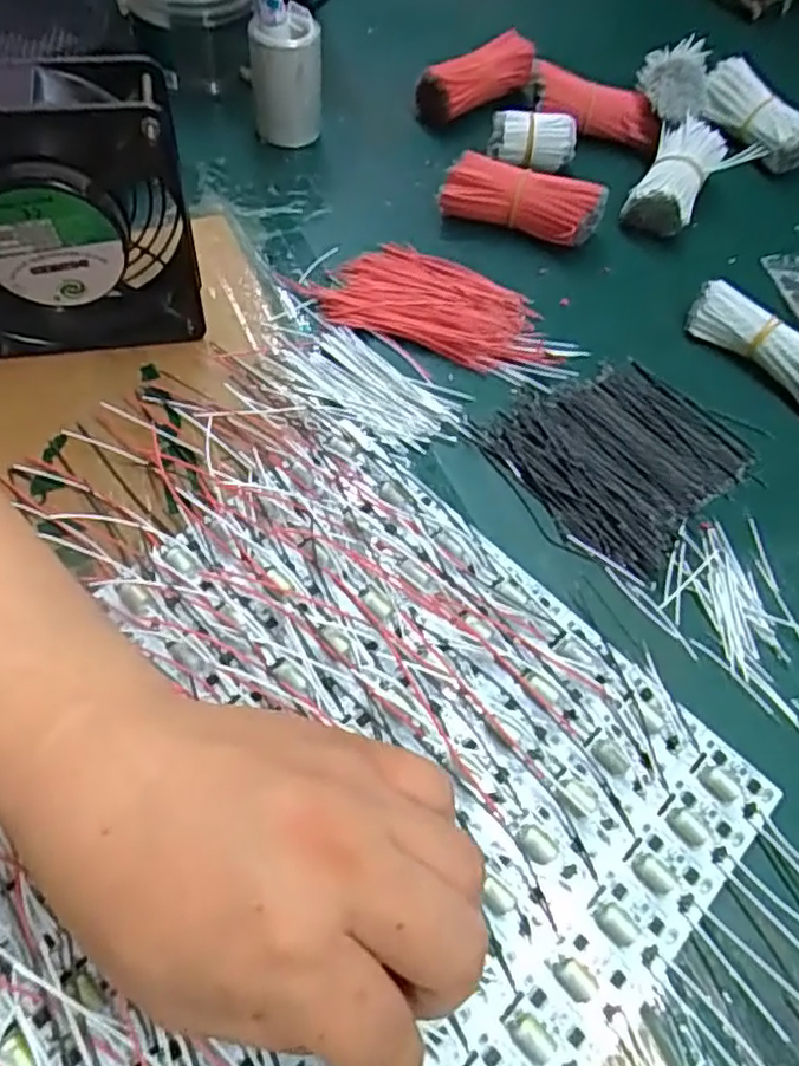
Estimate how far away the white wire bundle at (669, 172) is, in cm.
47.7
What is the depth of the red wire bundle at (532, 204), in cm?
45.3
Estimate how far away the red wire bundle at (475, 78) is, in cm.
51.2
